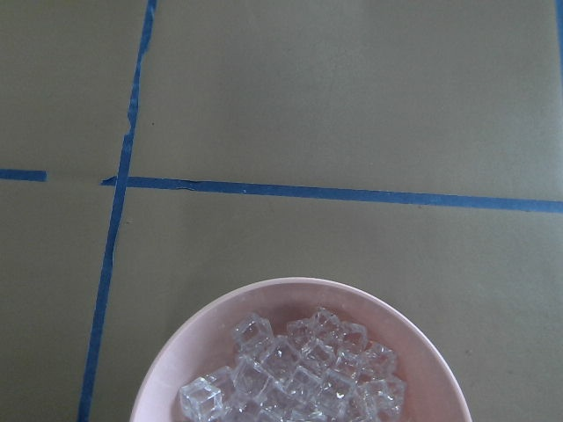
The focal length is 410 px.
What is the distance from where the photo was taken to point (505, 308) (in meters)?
0.336

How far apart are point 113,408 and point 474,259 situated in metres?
0.325

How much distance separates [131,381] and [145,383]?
11.1 cm

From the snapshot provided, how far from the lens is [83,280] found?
0.356 m

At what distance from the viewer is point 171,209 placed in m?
0.365

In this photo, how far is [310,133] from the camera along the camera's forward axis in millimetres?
374

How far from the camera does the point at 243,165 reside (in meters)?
0.371

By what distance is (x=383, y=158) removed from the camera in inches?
14.42

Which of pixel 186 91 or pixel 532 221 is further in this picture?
pixel 186 91

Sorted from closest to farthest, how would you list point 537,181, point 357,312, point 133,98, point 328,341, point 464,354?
point 357,312
point 328,341
point 464,354
point 537,181
point 133,98

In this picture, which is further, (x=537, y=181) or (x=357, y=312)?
(x=537, y=181)

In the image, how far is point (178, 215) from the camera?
14.32 inches

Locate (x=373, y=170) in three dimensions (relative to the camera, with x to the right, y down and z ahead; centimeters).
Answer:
(8.1, -3.5, 36.5)

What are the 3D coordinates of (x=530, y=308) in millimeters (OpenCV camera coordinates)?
(205, 82, 335)

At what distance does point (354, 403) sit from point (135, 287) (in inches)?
7.95

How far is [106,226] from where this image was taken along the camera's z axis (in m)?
0.365

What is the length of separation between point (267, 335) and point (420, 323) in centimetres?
12.8

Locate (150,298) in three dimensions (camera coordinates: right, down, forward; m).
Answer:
(-0.113, 0.077, 0.350)

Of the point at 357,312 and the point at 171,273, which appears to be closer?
the point at 357,312

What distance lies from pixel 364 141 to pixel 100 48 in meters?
0.274

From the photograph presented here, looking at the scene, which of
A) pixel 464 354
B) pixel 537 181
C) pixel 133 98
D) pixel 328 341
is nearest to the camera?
pixel 328 341

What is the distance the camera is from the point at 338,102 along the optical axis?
0.379 metres

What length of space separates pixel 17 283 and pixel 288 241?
24.3 cm
